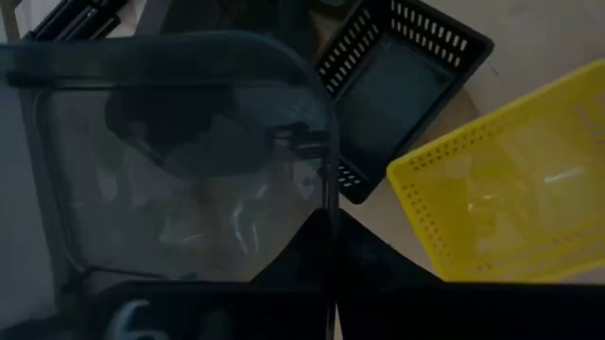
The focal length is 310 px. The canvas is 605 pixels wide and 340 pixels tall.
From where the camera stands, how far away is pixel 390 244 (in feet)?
0.948

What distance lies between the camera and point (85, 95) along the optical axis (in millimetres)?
158

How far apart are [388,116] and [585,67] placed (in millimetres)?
143

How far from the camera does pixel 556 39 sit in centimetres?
24.5

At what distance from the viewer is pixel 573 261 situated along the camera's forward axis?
0.198 m

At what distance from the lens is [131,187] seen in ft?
0.554

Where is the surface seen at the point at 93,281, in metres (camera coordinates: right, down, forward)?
(-0.127, 0.065, 0.182)

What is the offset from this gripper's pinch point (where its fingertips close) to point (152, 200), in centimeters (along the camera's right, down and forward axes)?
(-9.4, -0.4, 5.8)

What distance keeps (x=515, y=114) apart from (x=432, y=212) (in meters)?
0.099

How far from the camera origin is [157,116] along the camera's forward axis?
159 mm

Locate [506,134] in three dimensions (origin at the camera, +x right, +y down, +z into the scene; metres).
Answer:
(0.168, -0.032, 0.253)

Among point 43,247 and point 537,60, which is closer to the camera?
point 43,247

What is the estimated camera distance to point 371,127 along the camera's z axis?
11.86 inches

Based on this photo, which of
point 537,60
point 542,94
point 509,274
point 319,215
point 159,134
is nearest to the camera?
point 319,215

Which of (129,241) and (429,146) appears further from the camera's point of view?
(429,146)

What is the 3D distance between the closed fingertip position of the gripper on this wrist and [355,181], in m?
0.178

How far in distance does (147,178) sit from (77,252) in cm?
6.4

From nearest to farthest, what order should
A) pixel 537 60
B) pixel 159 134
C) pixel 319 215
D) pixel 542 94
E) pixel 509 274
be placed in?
1. pixel 319 215
2. pixel 159 134
3. pixel 542 94
4. pixel 509 274
5. pixel 537 60

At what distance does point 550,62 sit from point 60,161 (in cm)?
35.5

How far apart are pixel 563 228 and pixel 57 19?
2.175ft

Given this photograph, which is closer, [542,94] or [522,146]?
[542,94]

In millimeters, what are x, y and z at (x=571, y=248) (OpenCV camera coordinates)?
(188, 53, 213)

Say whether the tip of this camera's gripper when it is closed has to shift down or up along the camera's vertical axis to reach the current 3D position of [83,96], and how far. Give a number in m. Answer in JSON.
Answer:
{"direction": "up", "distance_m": 0.059}

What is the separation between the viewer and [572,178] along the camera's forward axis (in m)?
0.236

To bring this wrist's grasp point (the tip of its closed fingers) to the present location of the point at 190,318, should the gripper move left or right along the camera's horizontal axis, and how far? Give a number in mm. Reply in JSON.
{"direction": "left", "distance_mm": 23}

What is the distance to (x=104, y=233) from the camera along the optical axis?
174mm

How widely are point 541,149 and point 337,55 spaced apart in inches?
7.37
